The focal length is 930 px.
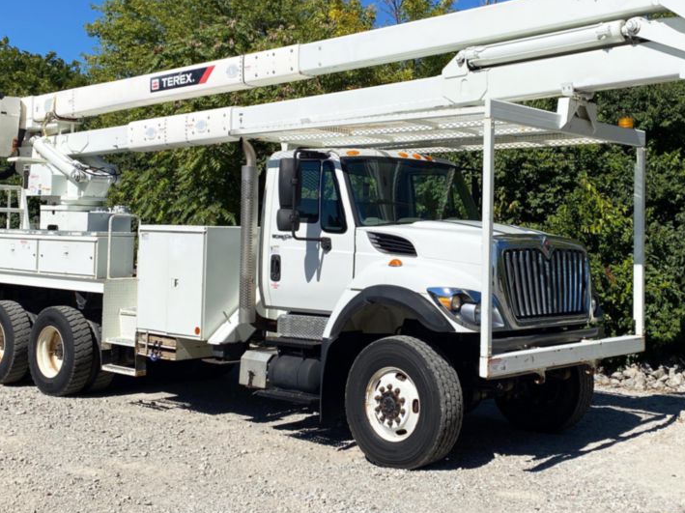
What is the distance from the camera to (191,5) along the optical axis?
29.7 m

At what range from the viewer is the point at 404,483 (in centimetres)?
678

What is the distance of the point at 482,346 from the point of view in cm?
647

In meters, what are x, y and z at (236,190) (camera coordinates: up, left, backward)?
(0.99, 1.58, -14.12)

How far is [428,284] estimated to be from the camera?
7.07 meters

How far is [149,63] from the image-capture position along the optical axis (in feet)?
54.6

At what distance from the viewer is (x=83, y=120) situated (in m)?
12.9

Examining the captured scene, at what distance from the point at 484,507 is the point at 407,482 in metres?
0.75

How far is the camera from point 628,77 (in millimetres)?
6595

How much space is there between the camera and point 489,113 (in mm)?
6530

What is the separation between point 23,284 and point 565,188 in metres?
6.92

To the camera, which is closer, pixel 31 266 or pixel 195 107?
pixel 31 266

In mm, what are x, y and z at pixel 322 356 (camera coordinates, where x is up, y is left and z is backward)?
(-804, 156, -7578)

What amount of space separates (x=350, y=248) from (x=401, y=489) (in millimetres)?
2115

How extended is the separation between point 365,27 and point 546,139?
1543cm

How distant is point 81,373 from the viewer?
33.4ft

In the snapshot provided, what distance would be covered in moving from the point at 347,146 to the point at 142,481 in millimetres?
3616

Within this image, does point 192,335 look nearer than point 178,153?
Yes

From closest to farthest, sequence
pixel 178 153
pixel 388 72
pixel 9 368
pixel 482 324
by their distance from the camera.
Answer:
1. pixel 482 324
2. pixel 9 368
3. pixel 178 153
4. pixel 388 72

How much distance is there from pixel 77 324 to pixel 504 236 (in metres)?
5.15

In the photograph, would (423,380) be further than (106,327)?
No

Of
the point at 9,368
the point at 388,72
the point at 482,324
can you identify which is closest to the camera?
the point at 482,324

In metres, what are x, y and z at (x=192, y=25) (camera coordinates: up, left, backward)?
(6.51, 4.20, -26.38)
